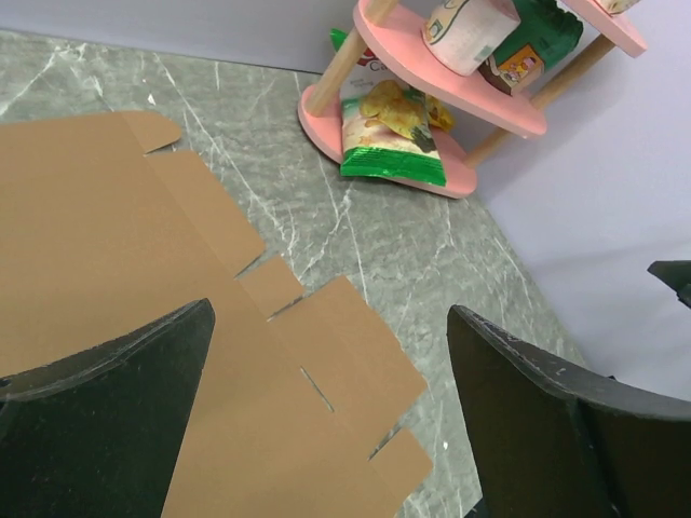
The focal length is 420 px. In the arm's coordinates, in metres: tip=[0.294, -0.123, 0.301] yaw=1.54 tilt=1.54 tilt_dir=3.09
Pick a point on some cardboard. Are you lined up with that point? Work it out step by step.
Cardboard: pixel (119, 234)
Where the gripper would land if lowered straight down: (160, 464)
Gap right in the picture ≈ -0.095 m
Gap up in the picture ≈ 0.202 m
Picture right, in the arm's axes = (cos(yaw), sin(yaw)) = (cos(1.54), sin(1.54)) = (0.031, 1.000)
Picture up, in the arm's axes = (-sin(yaw), cos(yaw)) = (-1.000, 0.031)
Move = gap right × picture right + gap up × picture up = -0.095 × (0.031, 1.000) + 0.202 × (-1.000, 0.031) = (-0.205, -0.089) m
New position = tip + move = (0.294, -0.123) + (-0.205, -0.089) = (0.089, -0.212) m
Length of the move = √((-0.205)² + (-0.089)²) = 0.223 m
Lined up (within 0.02 m)? 0.223 ≥ 0.02, so no
